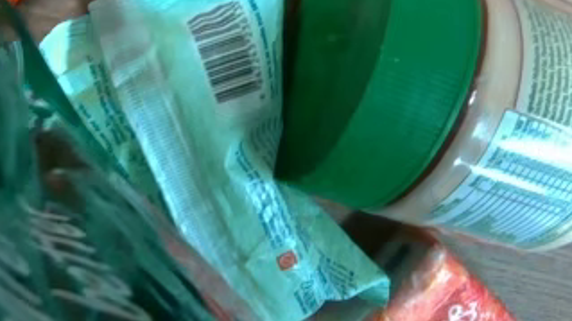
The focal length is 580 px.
the green-lidded jar at <472, 95> vs the spot at pixel <286, 72>, which is further away
The spot at pixel <286, 72>.
What's the camera's distance to the spot at pixel <438, 79>?
About 12.6 centimeters.
How far is the barcode at <226, 52> from where the picture was taken?
About 14.3 centimeters.
Estimate the distance from the camera to the spot at pixel <569, 54>.
About 14.0 centimeters.
Where along the depth axis is the spot at pixel <517, 58>, counting from the camera?
About 13.2 centimeters.
Would you say the spot at pixel <219, 131> sits under 25 centimeters away from the camera?
Yes.
Depth to the spot at pixel <520, 52>, please.
About 13.3 centimeters.
